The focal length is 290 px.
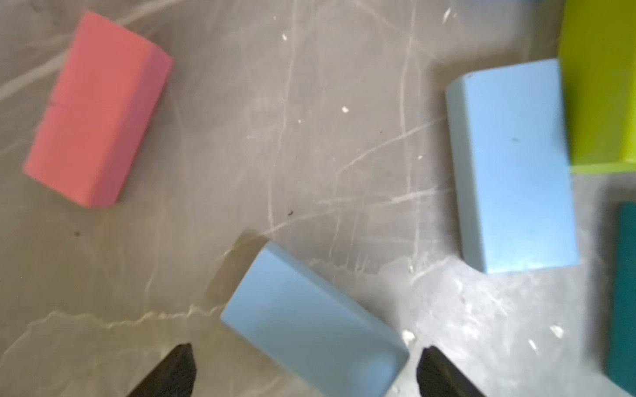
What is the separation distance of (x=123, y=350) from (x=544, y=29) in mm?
191

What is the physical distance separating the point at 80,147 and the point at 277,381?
10.7cm

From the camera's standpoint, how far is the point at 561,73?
102 mm

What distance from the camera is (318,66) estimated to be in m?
0.11

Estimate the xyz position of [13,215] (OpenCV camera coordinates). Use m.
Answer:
(-0.124, 0.006, 0.112)

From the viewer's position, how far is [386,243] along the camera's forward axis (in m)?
0.11

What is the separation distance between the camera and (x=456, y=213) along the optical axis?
108 millimetres

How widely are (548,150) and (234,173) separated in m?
0.10

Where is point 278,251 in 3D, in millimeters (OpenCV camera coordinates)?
(-14, 17, 103)

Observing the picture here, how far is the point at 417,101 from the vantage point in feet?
0.35

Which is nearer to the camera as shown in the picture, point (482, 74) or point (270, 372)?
point (482, 74)

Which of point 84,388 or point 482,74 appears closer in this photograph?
point 482,74

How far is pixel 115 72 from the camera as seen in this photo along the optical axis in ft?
0.31

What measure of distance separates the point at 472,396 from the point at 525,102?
0.08 m

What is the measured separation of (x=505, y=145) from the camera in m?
0.09

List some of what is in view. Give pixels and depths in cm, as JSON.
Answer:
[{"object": "light blue block", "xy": [313, 328], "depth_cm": 9.7}, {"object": "coral block", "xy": [95, 110], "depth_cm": 9.5}]

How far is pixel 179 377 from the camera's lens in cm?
8.6
